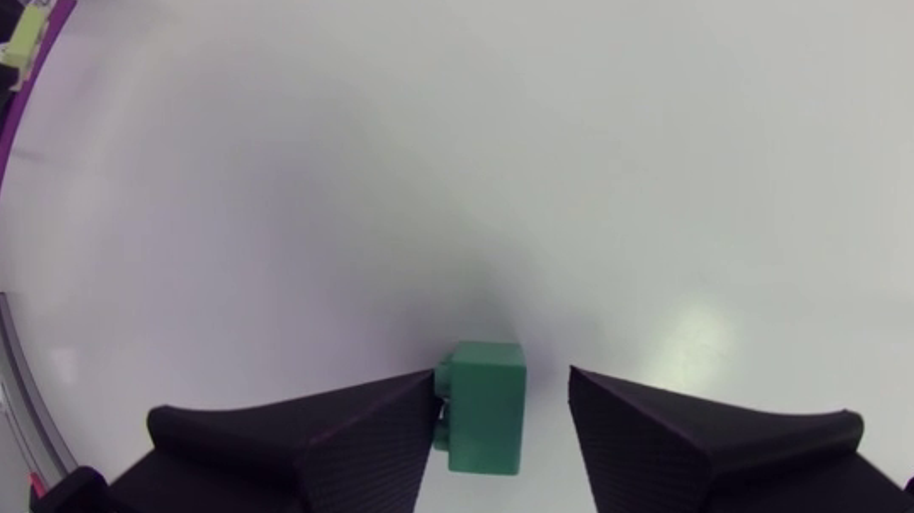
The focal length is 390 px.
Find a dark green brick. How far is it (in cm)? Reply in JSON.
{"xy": [485, 406], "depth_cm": 11.0}
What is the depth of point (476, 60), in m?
0.124
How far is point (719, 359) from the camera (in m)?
0.126
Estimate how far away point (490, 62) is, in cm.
12.4
